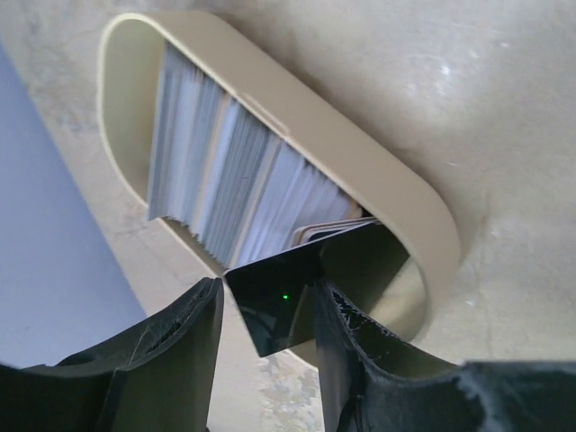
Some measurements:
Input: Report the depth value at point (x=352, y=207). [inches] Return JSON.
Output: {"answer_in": 5.7}
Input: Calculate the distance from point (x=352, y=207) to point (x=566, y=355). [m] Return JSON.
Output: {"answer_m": 0.104}
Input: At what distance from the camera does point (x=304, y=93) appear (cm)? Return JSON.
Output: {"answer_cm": 15.7}
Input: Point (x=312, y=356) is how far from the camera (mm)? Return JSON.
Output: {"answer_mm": 175}
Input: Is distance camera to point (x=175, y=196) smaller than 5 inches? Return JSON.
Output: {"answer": false}
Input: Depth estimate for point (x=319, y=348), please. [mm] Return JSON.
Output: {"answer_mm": 124}
